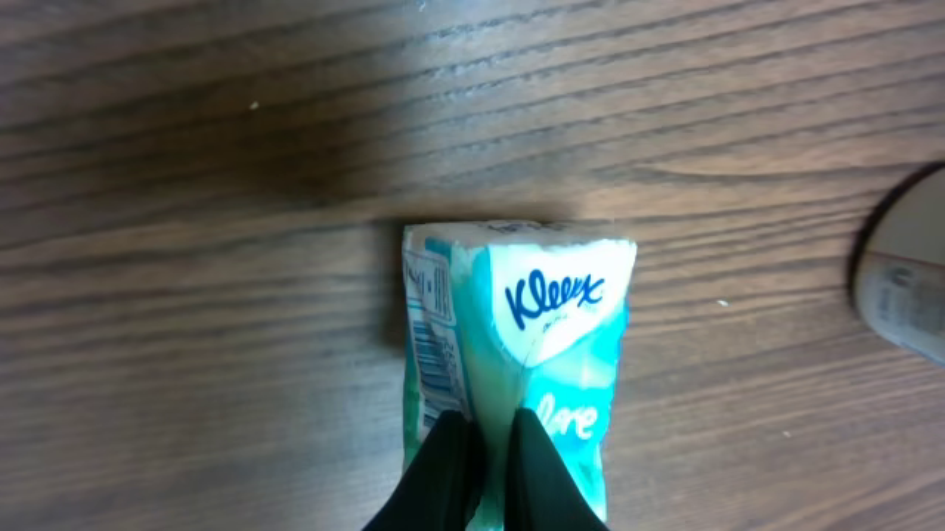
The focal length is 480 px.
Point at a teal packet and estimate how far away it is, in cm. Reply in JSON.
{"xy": [517, 285], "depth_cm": 9.0}
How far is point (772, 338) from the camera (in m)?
0.171
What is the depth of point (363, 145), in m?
0.117
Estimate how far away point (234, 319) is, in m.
0.126
